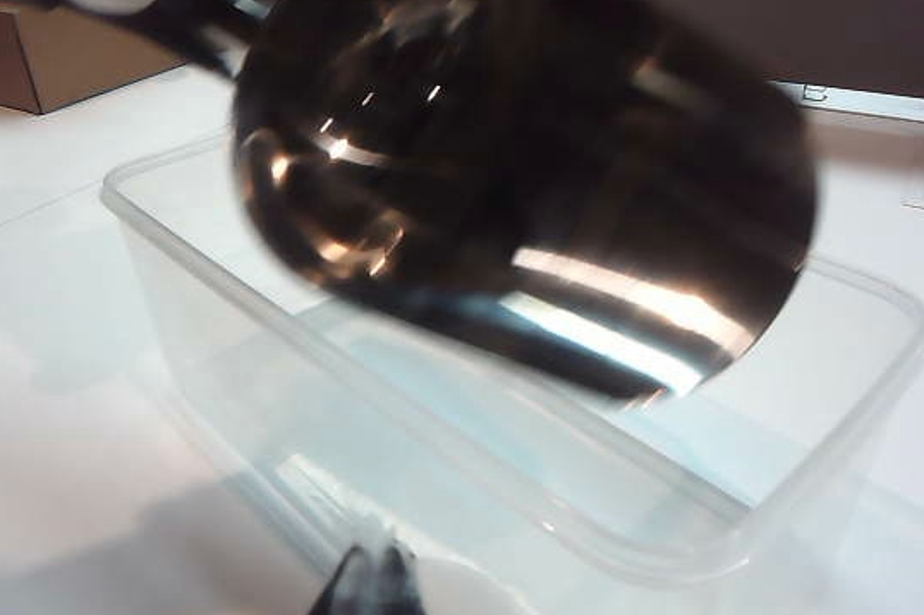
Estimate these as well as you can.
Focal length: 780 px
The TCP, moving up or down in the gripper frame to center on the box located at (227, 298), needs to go 3 cm down.
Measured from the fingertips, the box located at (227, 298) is 16 cm away.
